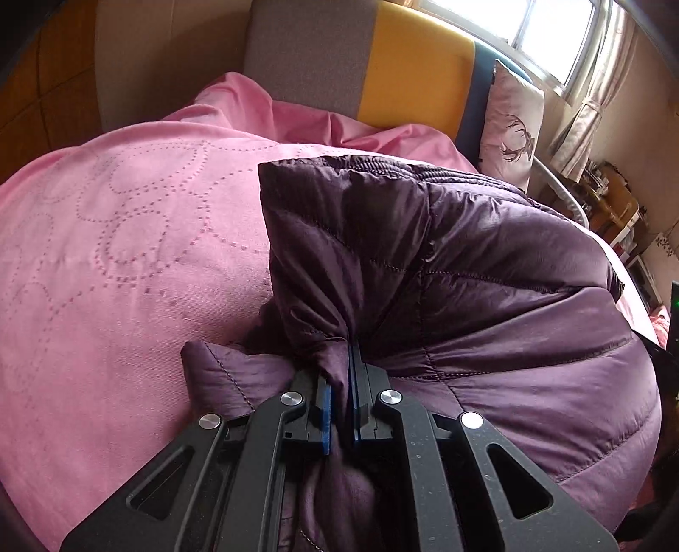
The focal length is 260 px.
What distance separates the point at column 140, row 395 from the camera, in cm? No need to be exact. 10 centimeters
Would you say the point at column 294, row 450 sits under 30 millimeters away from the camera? No
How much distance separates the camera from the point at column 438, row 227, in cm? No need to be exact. 11 centimeters
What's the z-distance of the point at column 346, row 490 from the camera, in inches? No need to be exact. 3 inches
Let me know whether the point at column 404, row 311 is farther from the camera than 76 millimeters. Yes
